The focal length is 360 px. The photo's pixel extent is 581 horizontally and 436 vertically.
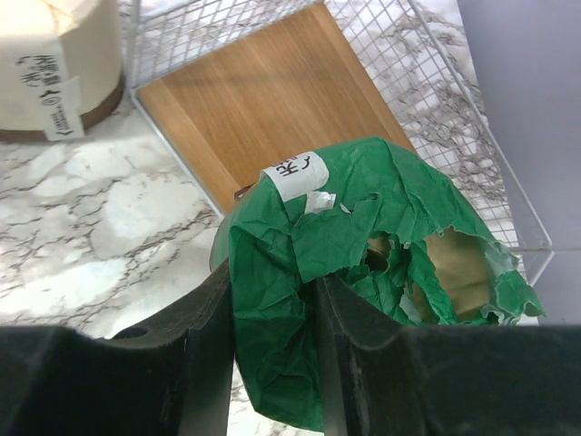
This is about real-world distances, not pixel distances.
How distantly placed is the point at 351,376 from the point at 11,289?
229 mm

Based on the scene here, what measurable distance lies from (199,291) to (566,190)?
0.433 m

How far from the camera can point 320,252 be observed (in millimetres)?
120

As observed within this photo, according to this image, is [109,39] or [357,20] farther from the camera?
[357,20]

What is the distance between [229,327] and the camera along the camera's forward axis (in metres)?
0.116

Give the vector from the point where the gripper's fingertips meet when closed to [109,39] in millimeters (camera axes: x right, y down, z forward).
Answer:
(-82, -106, 21)

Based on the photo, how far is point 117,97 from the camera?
0.234 meters

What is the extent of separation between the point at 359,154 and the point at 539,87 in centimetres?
38.1

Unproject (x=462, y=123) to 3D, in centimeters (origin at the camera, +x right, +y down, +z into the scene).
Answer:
(19.1, -10.9, 39.9)

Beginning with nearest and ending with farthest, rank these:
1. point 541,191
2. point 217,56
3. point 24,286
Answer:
point 24,286
point 217,56
point 541,191

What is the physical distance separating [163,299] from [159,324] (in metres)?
0.175

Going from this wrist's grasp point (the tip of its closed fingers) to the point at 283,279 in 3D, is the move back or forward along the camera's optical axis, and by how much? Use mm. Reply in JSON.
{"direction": "back", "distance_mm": 30}

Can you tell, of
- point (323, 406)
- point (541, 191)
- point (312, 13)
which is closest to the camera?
point (323, 406)

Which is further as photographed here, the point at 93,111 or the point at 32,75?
the point at 93,111

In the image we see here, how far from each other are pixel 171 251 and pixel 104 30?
140mm

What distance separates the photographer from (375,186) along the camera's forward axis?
0.124 meters

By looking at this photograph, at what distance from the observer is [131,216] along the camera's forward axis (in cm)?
24.2

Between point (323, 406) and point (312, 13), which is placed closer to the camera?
point (323, 406)

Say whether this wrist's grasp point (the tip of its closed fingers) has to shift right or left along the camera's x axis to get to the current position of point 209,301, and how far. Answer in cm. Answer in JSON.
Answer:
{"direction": "left", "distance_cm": 1.7}

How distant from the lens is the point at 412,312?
13.4 centimetres

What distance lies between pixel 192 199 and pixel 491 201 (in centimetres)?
33.3

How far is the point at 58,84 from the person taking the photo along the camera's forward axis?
0.164 meters

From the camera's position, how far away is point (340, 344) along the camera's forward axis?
7.6cm

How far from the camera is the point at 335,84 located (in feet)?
1.030

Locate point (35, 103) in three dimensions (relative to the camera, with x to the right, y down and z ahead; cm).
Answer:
(-12.5, -5.7, 17.1)

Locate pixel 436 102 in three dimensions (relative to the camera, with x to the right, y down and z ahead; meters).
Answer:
(0.155, -0.128, 0.385)

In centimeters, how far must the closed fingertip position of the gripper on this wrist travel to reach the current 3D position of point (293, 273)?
3.0
